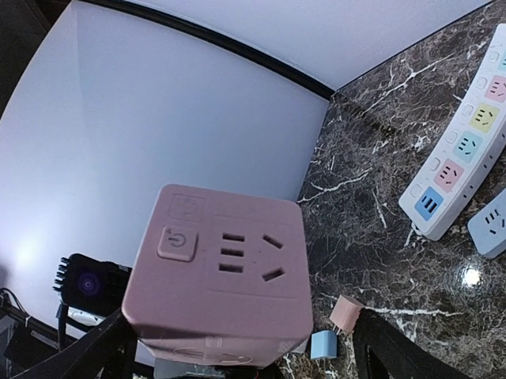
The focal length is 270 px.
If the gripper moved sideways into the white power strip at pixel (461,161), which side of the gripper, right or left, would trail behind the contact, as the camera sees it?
left

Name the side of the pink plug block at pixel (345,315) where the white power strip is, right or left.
right

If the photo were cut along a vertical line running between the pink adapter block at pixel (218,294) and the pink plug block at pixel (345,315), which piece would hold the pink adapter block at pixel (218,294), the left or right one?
left

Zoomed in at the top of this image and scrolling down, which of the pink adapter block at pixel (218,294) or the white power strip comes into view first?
the white power strip

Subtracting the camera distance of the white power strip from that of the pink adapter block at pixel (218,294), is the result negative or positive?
negative

